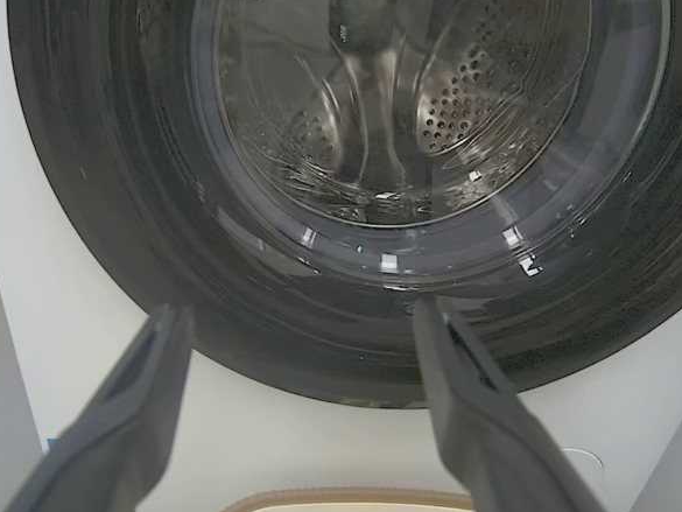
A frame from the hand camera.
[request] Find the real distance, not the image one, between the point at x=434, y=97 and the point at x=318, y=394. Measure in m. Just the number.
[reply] 0.224
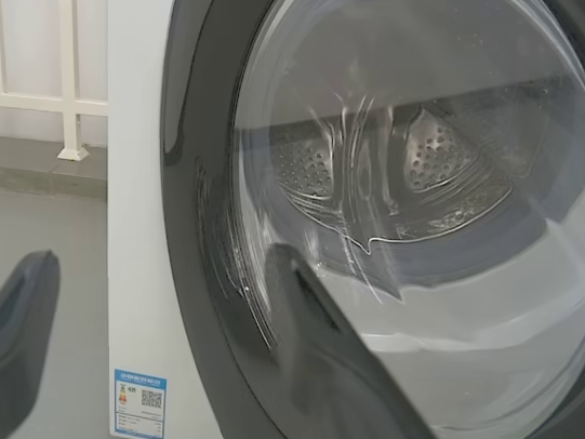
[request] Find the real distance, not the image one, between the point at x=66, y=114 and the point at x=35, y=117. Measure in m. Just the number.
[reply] 0.161
